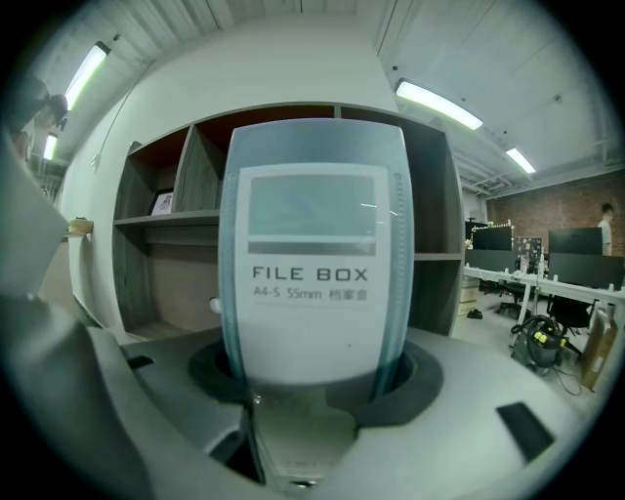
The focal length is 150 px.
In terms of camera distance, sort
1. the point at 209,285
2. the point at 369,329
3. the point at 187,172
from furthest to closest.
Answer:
the point at 209,285
the point at 187,172
the point at 369,329

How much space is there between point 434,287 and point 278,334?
1.215ft

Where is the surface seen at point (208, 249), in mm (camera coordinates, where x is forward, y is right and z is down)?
(340, -275, 4)

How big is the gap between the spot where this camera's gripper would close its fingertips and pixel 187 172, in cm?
34.7

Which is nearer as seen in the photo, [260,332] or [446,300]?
[260,332]

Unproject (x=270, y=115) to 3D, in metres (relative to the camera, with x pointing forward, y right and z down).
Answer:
(0.229, -0.086, -0.264)

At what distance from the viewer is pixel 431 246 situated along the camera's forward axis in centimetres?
29.6

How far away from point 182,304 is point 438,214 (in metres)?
0.730

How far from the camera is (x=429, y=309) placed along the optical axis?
283 mm

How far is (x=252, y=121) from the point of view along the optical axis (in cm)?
23.9

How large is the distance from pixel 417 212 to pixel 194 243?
0.602m

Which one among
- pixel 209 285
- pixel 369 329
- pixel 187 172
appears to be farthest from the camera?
pixel 209 285

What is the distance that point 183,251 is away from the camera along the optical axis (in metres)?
0.338

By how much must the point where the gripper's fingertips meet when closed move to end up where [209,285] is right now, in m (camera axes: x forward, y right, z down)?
(0.238, -0.273, 0.049)

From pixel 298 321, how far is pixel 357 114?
1.138ft

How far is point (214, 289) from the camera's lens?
0.346 meters

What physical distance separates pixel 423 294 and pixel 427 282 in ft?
0.108

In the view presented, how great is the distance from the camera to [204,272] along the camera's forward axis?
1.125 ft

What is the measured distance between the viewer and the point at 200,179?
0.271 metres

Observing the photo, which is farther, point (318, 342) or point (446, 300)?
point (446, 300)

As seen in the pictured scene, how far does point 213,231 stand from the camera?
1.095 ft

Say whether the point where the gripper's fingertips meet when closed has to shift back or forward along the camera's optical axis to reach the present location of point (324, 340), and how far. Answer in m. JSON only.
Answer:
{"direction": "back", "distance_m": 0.052}

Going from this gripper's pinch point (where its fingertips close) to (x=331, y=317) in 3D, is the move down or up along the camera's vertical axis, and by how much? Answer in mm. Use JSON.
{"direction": "up", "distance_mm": 26}

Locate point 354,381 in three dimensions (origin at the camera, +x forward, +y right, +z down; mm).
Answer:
(54, 20, 63)

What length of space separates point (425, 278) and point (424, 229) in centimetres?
12.5

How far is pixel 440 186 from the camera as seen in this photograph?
254 millimetres

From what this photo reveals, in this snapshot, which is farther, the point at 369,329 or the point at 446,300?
the point at 446,300
